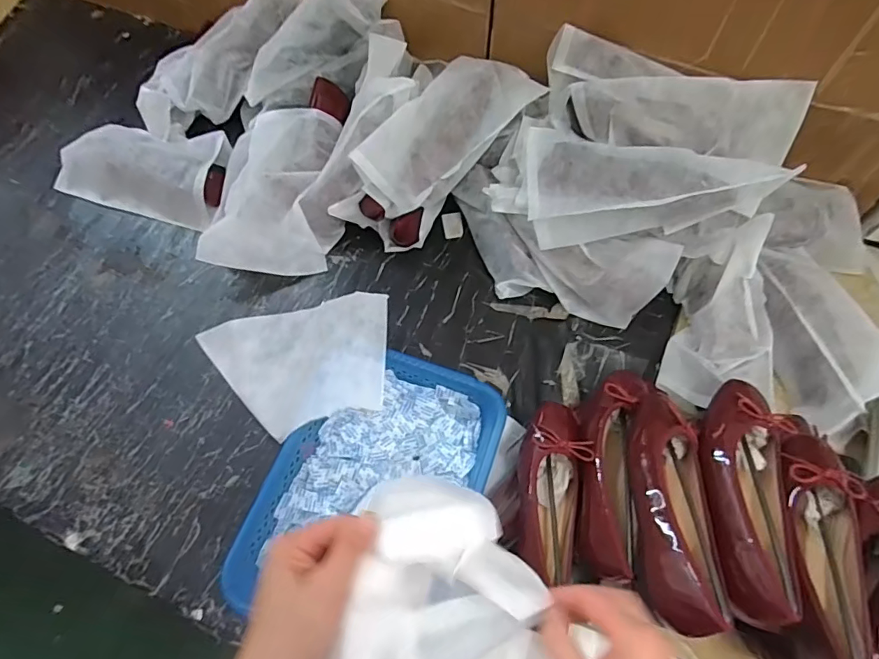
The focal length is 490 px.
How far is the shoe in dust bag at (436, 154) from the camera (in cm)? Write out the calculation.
Endpoints: (497, 61), (362, 227)
True size ≈ 31.9 cm
Size in pixels = √((497 − 362)² + (227 − 61)²) = 214 px
Depth = focal length × true size / size in pixels = 490 × 31.9 / 214 = 73.0 cm
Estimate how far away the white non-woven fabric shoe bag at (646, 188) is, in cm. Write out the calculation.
Endpoints: (526, 171), (801, 171)
True size ≈ 36.2 cm
Size in pixels = 801 − 526 = 275 px
Depth = focal length × true size / size in pixels = 490 × 36.2 / 275 = 64.5 cm
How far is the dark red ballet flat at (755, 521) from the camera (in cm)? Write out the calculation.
Endpoints: (746, 382), (752, 625)
True size ≈ 24.4 cm
Size in pixels = √((752 − 746)² + (625 − 382)²) = 243 px
Depth = focal length × true size / size in pixels = 490 × 24.4 / 243 = 49.2 cm
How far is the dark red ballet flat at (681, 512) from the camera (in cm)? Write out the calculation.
Endpoints: (647, 392), (690, 637)
True size ≈ 25.0 cm
Size in pixels = √((690 − 647)² + (637 − 392)²) = 249 px
Depth = focal length × true size / size in pixels = 490 × 25.0 / 249 = 49.2 cm
